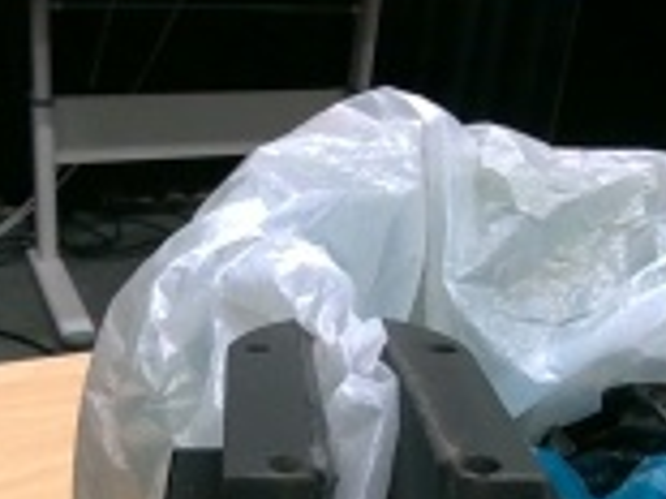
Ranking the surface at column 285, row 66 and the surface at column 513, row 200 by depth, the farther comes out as the surface at column 285, row 66.
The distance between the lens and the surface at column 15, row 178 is 7.8 feet.
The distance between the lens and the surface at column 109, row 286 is 6.9 feet.
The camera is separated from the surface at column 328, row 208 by 0.6 feet.
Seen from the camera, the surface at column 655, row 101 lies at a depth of 5.9 feet.
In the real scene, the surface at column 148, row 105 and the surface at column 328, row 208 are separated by 6.3 feet, point to point.
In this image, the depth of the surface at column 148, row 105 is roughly 6.7 feet.
